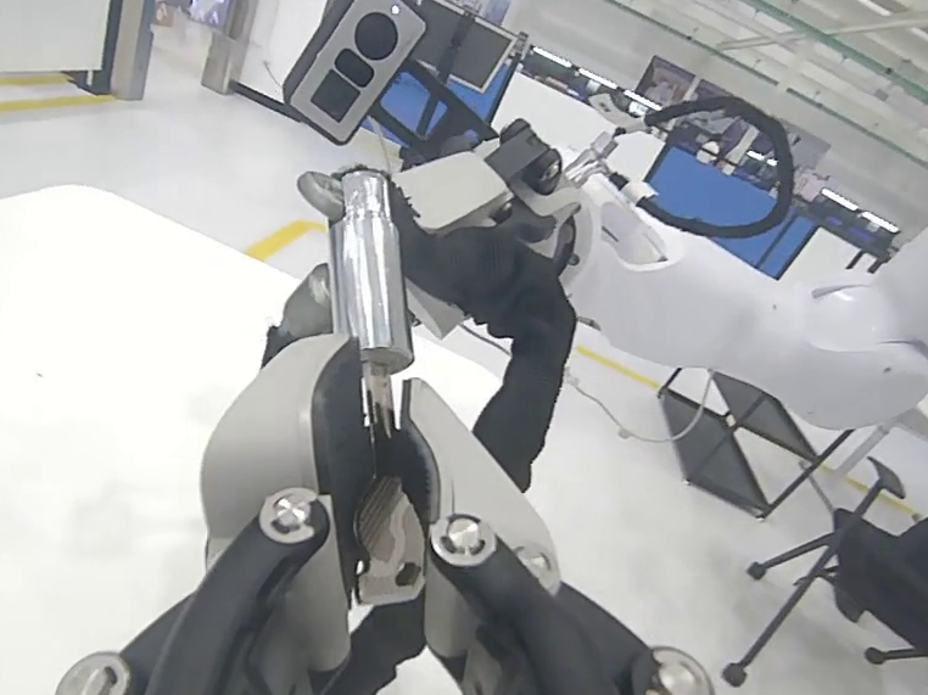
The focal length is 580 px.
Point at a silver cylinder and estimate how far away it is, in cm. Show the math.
Pixel: (362, 242)
Endpoints: (330, 278), (401, 268)
Size in pixels = sqrt((401 - 330)^2 + (278 - 268)^2) = 72 px
True size: about 1.7 cm
Distance = focal length * true size / size in pixels = 580 * 1.7 / 72 = 13.7 cm
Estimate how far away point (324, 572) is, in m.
0.09
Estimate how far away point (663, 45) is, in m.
5.00
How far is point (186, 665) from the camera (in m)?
0.07
